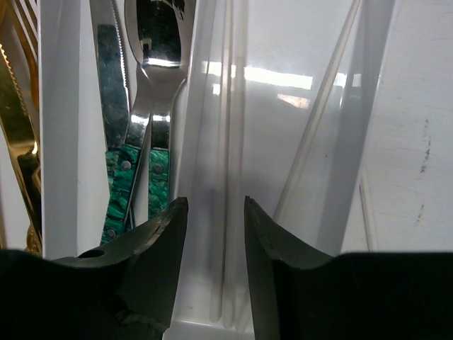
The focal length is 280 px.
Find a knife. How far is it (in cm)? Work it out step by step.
Location: (114, 91)
Endpoints: (100, 95), (128, 92)
Size in pixels = √((128 - 100)² + (95 - 92)²) = 28 px
Real size ≈ 1.8 cm
Depth = focal length × real size / size in pixels = 280 × 1.8 / 28 = 18.0 cm
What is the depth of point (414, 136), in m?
0.17
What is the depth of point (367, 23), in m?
0.15
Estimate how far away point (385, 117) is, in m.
0.16
